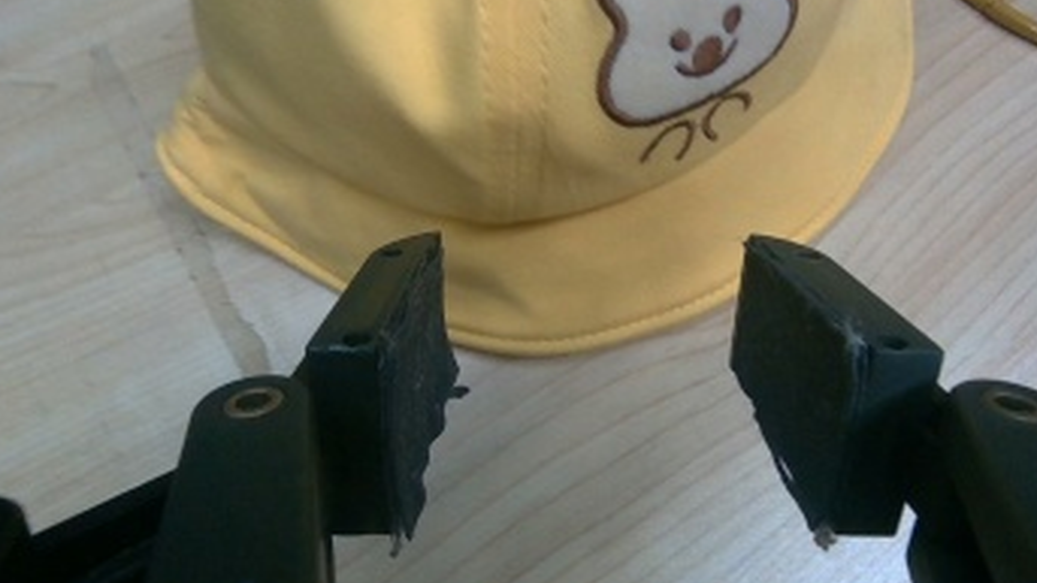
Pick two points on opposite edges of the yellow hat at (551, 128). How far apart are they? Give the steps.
Real span ≈ 20.8 cm
Edge pixels: (170, 128), (893, 128)
Apparent span = 893 - 170 = 723 px
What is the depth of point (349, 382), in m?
0.07
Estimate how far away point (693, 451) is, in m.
0.17
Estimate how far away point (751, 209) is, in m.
0.17
